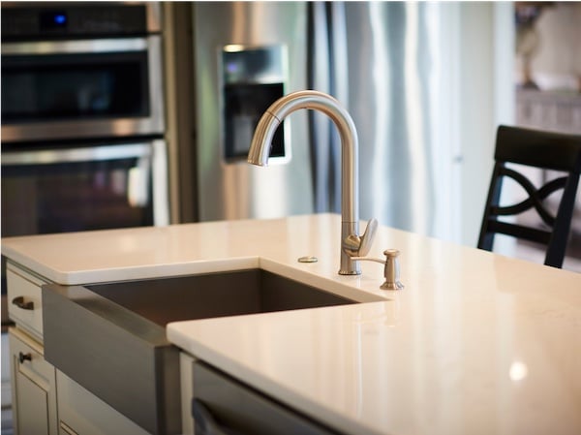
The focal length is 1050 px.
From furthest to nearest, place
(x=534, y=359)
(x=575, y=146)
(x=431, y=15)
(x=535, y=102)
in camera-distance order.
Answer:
(x=535, y=102), (x=431, y=15), (x=575, y=146), (x=534, y=359)

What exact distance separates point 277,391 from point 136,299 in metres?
0.90

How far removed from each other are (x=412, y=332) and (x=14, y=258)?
1.14m

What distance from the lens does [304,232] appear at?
2.56 metres

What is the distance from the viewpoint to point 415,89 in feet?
13.6

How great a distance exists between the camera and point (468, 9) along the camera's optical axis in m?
4.51

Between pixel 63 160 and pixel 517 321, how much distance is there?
2416 millimetres

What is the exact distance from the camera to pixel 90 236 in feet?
8.32

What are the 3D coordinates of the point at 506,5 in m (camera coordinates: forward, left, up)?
(4.65, -0.96, 0.94)

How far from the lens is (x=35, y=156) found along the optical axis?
368cm

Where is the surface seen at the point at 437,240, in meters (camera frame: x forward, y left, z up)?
(2.39, -0.33, -0.05)

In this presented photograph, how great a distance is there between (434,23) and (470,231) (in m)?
0.96

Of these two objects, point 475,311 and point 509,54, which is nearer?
point 475,311

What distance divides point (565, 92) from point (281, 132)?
426cm

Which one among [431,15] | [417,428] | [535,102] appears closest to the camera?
[417,428]

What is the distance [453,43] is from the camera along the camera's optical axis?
14.2ft

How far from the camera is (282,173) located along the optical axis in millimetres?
3965

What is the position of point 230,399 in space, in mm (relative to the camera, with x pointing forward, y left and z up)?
(1404, 80, -244)

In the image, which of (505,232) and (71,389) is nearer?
(71,389)

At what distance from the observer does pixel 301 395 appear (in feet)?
4.09

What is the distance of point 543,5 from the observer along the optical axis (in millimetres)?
7840

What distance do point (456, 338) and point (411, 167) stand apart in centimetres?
273

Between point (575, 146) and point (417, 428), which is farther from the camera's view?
point (575, 146)
